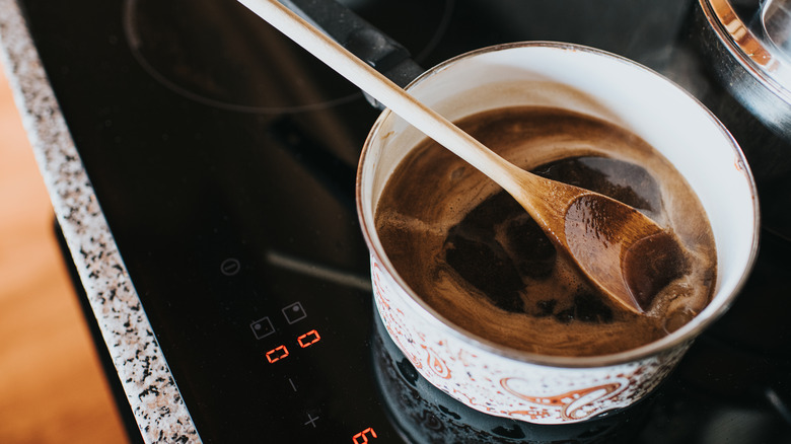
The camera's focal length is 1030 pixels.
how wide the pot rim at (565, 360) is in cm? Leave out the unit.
14.6
